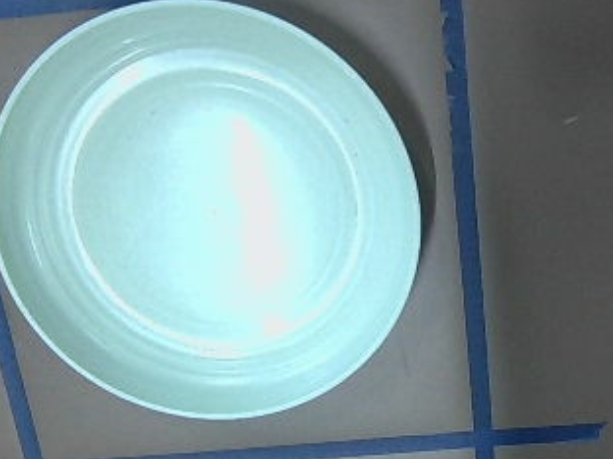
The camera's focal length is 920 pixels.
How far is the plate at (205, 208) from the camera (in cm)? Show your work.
Actual span ≈ 19.7 cm
Opposite edges: (203, 0), (203, 416)
Apparent span = 416 - 0 = 416 px
Depth = focal length × actual span / apparent span = 920 × 19.7 / 416 = 43.6 cm
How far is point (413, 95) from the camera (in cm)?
42.1
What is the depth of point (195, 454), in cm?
48.4
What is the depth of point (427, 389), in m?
0.470
